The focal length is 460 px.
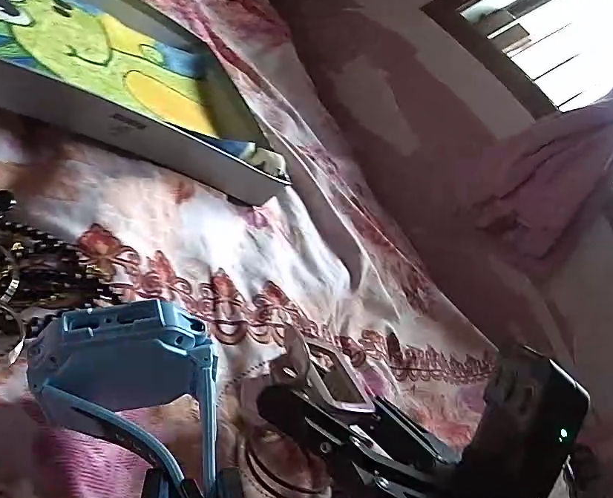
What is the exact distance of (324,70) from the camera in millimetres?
1355

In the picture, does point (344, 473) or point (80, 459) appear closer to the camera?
point (80, 459)

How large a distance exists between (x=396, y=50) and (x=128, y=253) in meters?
1.262

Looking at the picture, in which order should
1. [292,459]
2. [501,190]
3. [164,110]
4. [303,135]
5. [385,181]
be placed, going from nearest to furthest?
[292,459] → [164,110] → [303,135] → [501,190] → [385,181]

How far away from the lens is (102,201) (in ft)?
0.739

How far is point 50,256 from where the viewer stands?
18.2cm

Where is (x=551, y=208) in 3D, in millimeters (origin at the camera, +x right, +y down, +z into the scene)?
(542, -119, 903)

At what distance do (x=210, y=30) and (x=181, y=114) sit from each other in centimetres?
56.8

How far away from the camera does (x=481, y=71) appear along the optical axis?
1123 millimetres

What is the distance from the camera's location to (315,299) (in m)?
0.394

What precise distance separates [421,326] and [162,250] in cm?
46.4

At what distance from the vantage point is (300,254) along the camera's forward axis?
422mm

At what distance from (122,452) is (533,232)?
97.2cm

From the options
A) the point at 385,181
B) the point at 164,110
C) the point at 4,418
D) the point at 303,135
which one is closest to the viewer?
the point at 4,418

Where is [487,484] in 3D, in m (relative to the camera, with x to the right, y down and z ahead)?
(0.096, 0.106, 0.192)

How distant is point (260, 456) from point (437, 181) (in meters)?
1.007

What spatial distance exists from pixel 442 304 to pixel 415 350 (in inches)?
7.35

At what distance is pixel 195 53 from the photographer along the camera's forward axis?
1.576ft

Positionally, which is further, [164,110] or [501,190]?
[501,190]

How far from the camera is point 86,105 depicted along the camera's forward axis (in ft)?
0.737

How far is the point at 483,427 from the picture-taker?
0.777 ft

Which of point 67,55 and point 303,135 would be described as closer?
point 67,55

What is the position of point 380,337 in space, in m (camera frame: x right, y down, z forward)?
(0.080, 0.091, 0.481)
